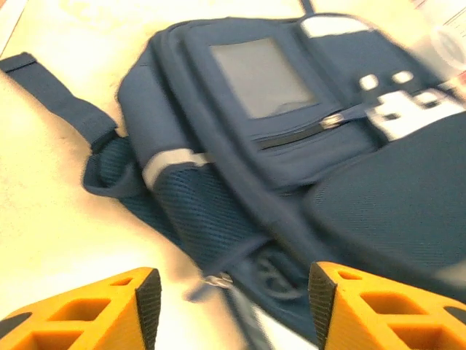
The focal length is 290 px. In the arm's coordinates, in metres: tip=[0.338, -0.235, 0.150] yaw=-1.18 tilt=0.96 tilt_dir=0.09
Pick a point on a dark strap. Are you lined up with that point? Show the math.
Dark strap: at (62, 95)
Spot straight below the gripper: (159, 291)
Error right in the picture ≈ -0.095 m
Error up in the picture ≈ 0.142 m
Picture right, in the arm's axes = (cos(yaw), sin(yaw)) = (cos(-1.18), sin(-1.18)) = (0.381, -0.925)
Picture up, in the arm's axes = (-sin(yaw), cos(yaw)) = (0.925, 0.381)
Move = error right × picture right + error up × picture up = -0.095 × (0.381, -0.925) + 0.142 × (0.925, 0.381) = (0.095, 0.142) m
Target = tip + move = (0.338, -0.235) + (0.095, 0.142) = (0.433, -0.093) m
Distance to move = √(0.095² + 0.142²) = 0.171 m
Lined up (within 0.02 m)? 0.171 ≥ 0.02, so no
